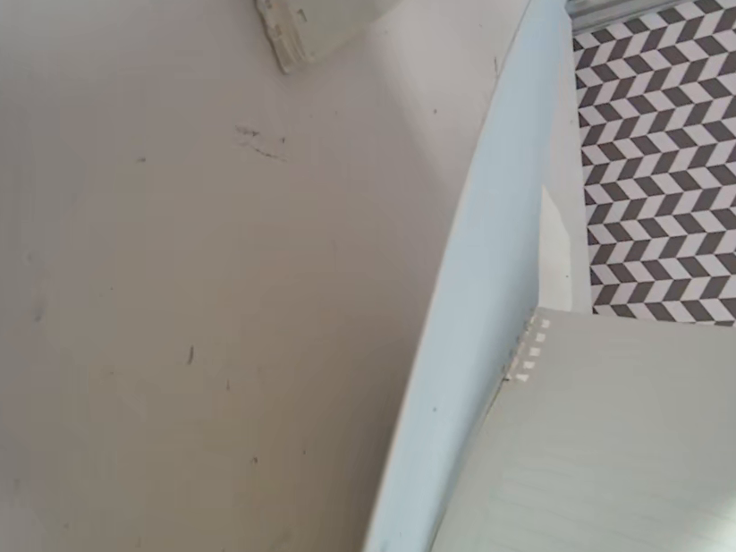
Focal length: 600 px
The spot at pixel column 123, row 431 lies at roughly 16.6 cm from the camera.
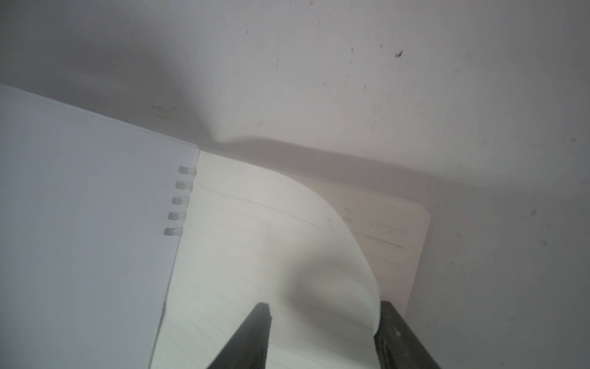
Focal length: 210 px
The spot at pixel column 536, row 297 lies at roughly 8.5 cm from the camera.
